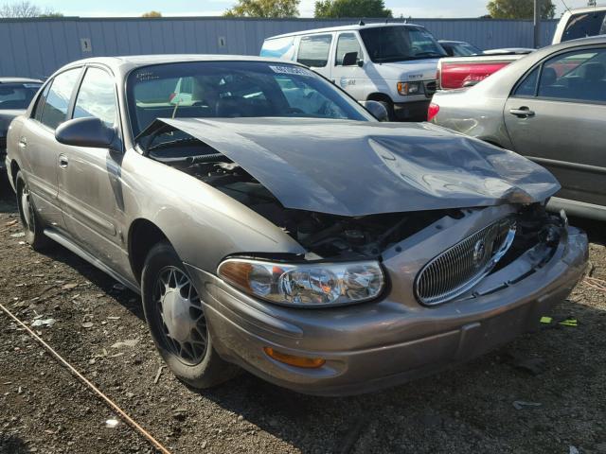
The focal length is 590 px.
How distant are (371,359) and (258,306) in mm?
471

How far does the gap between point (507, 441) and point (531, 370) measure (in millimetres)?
612

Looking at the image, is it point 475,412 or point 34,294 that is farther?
point 34,294

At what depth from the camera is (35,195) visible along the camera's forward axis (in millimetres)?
4641

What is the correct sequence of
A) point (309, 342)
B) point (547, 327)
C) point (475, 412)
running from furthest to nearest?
point (547, 327), point (475, 412), point (309, 342)

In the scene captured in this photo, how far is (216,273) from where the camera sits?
7.94 feet

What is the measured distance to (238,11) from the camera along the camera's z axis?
188ft

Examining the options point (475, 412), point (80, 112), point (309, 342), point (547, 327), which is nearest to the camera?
point (309, 342)

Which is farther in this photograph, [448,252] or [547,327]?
[547,327]

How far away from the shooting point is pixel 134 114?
3.42m

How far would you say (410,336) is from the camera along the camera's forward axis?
2230 millimetres

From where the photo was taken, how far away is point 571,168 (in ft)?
14.8

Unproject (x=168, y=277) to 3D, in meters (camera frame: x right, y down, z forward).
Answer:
(-0.67, 0.25, 2.94)

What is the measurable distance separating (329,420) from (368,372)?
52 centimetres

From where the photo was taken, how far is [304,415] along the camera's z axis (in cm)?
266

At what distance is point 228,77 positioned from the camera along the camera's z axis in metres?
3.83

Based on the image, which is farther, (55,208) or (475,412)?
(55,208)

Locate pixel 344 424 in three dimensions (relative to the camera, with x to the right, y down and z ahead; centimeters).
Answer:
(18, 86, 259)

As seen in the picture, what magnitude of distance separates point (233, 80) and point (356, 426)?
231 centimetres

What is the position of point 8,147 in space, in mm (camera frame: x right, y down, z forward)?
(-2616, -712, 5262)

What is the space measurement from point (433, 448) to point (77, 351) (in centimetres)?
205

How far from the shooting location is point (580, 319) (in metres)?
3.46

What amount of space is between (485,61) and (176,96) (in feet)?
15.5
